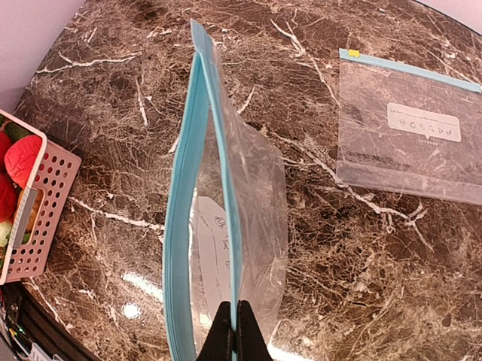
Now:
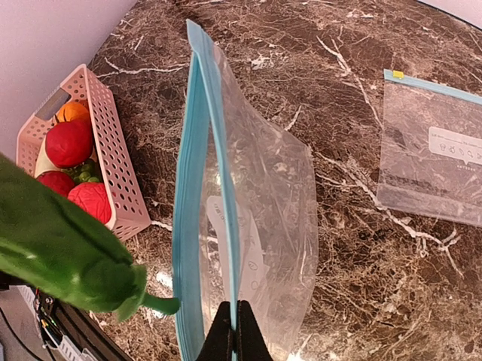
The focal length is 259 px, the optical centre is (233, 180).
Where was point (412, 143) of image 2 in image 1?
[370, 119]
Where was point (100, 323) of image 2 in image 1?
[66, 326]
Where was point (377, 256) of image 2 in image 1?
[342, 234]
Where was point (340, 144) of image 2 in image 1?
[295, 123]
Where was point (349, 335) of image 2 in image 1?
[320, 317]
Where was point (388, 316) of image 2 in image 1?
[360, 295]
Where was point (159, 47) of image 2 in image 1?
[112, 37]
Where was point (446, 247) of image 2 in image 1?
[413, 222]
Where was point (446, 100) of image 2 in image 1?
[404, 77]
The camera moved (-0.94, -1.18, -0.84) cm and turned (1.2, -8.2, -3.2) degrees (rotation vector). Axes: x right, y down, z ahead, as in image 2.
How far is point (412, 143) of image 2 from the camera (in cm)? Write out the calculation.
Same point in image 1: (370, 119)
Lens distortion: too large to triangulate
Estimated depth ≈ 25.0 cm
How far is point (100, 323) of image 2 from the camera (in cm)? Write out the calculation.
Same point in image 1: (66, 326)
Lens distortion: too large to triangulate
Estimated depth ≈ 31.3 cm
